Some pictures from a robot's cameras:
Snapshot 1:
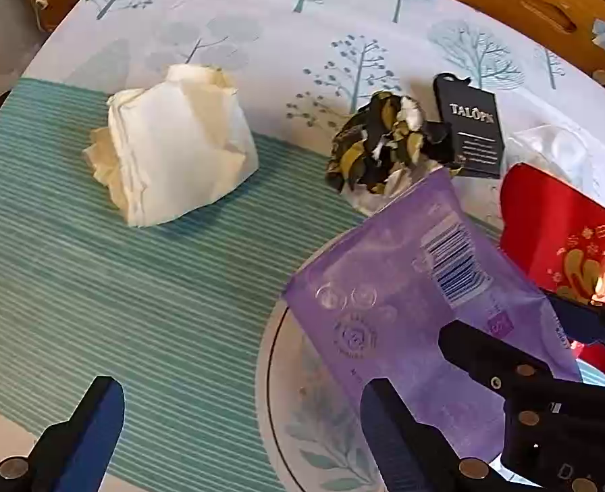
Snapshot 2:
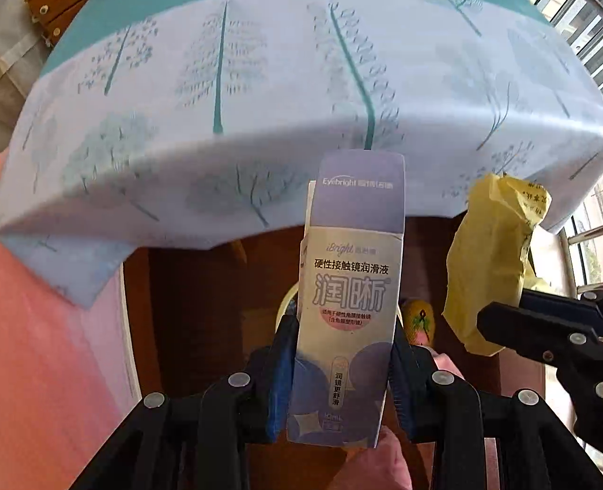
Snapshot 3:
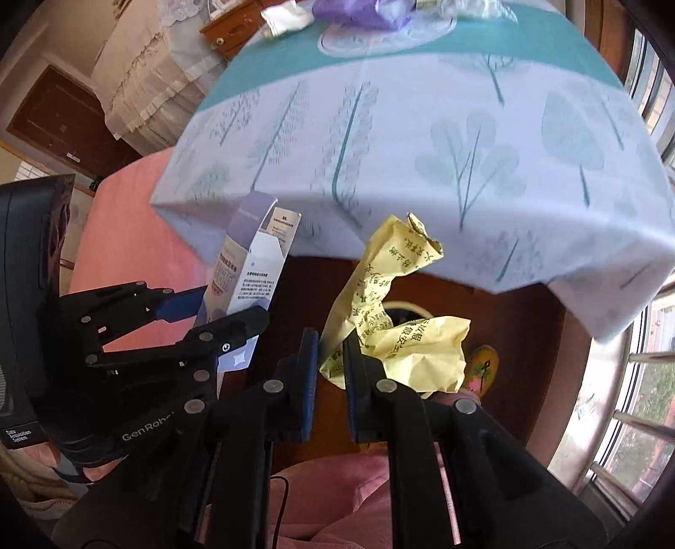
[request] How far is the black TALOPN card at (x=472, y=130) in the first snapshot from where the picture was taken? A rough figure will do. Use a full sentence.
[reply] The black TALOPN card at (x=472, y=130) in the first snapshot sits 284 mm from the camera.
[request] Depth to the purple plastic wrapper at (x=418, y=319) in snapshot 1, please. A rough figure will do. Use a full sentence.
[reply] The range from the camera to the purple plastic wrapper at (x=418, y=319) in snapshot 1 is 169 mm.
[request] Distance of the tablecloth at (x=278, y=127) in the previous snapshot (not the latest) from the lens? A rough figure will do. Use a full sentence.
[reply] Relative to the camera, the tablecloth at (x=278, y=127) in the previous snapshot (not the latest) sits at a depth of 150 mm.
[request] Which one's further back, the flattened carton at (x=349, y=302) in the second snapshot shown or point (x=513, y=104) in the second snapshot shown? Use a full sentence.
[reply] Of the flattened carton at (x=349, y=302) in the second snapshot shown and point (x=513, y=104) in the second snapshot shown, the more distant from the viewpoint is point (x=513, y=104) in the second snapshot shown.
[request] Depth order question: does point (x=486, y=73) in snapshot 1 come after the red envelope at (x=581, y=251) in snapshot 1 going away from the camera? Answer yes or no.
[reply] Yes.
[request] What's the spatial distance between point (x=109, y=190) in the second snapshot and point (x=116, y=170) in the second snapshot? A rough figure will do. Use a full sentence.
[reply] A straight line from point (x=109, y=190) in the second snapshot to point (x=116, y=170) in the second snapshot would be 19 mm long.
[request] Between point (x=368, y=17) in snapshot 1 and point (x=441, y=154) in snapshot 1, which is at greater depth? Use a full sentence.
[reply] Out of point (x=368, y=17) in snapshot 1 and point (x=441, y=154) in snapshot 1, the one further from the camera is point (x=368, y=17) in snapshot 1.
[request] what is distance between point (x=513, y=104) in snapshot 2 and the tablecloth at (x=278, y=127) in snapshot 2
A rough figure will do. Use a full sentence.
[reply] A string stretched from point (x=513, y=104) in snapshot 2 to the tablecloth at (x=278, y=127) in snapshot 2 would measure 170 mm.
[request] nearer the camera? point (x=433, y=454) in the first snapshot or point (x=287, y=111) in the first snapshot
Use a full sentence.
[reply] Measured from the camera, the closer of point (x=433, y=454) in the first snapshot and point (x=287, y=111) in the first snapshot is point (x=433, y=454) in the first snapshot.
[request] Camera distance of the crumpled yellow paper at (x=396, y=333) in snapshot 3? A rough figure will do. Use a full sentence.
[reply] Seen from the camera, the crumpled yellow paper at (x=396, y=333) in snapshot 3 lies at a depth of 121 mm.
